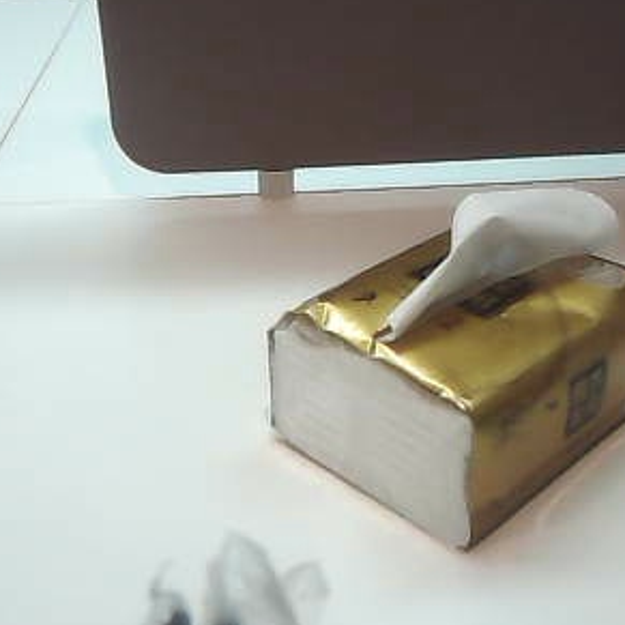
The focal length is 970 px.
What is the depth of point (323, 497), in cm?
36.8
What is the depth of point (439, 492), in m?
0.337
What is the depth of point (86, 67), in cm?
93.2
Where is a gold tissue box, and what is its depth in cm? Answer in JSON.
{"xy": [454, 422], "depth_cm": 32.2}
